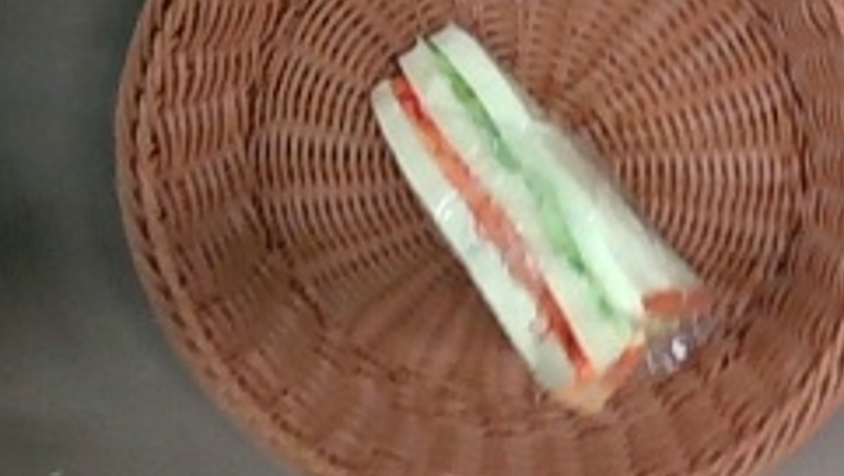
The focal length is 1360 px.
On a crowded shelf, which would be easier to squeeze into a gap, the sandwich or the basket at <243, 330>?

The sandwich

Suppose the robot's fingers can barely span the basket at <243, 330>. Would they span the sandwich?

Yes

